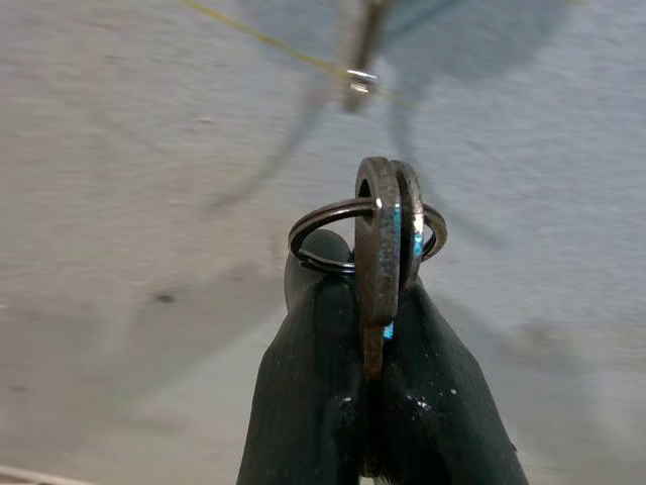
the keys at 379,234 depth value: 63 millimeters.
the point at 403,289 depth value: 71 millimeters.
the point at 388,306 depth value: 64 millimeters.
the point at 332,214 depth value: 75 millimeters.
